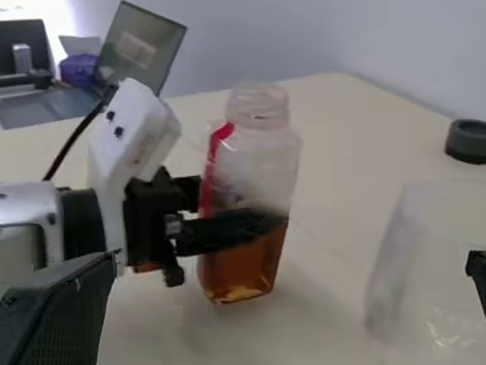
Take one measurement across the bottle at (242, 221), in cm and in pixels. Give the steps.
Actual size ≈ 15.4 cm
Edge pixels: (229, 302), (265, 84)
Size in pixels = √((265 − 229)² + (302 − 84)²) = 221 px
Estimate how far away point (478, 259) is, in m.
0.102
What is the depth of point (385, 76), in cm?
77.9
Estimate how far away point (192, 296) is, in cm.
38.7
